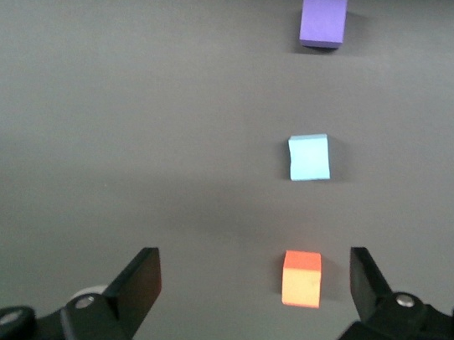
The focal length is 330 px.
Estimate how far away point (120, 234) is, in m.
0.626
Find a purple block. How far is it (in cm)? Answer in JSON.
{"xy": [322, 22], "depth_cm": 47.2}
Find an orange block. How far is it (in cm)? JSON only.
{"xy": [301, 278], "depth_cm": 53.1}
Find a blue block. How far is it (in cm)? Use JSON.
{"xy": [309, 157], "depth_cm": 51.8}
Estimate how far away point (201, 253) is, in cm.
60.9
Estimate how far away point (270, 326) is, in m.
0.612
